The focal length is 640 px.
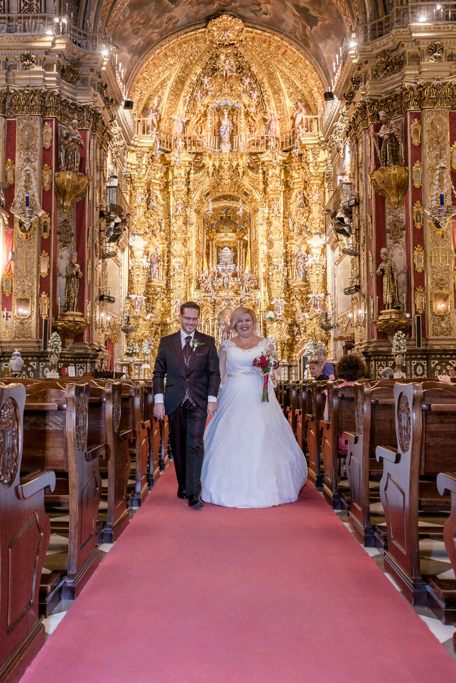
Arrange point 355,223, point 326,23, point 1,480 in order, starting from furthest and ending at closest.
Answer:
point 326,23 > point 355,223 > point 1,480

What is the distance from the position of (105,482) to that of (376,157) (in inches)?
407

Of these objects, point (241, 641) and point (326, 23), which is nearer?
point (241, 641)

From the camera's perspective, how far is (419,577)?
3.20 metres

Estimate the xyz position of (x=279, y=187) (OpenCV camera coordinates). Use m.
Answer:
(1.85, -5.57, 23.27)

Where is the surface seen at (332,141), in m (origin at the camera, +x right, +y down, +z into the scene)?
(3.22, -6.19, 19.88)

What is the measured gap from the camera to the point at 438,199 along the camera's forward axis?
40.7 ft

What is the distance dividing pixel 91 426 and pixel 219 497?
170 centimetres

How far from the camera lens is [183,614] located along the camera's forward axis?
298 centimetres

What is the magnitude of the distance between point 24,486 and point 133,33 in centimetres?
1913

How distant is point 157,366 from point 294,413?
4.22 m

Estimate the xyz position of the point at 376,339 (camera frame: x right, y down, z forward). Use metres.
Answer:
(3.14, -0.04, 13.73)

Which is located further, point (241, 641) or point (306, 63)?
point (306, 63)

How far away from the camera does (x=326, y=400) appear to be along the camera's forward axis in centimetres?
617

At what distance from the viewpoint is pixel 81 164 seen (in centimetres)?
1431

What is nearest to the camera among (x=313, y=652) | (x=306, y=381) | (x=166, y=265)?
(x=313, y=652)

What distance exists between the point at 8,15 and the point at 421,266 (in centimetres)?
1016

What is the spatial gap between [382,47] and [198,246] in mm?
11154

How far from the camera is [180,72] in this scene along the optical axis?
2240cm

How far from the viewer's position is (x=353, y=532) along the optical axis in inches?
182

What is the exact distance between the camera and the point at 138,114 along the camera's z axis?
22083 millimetres

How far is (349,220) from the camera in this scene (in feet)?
51.0
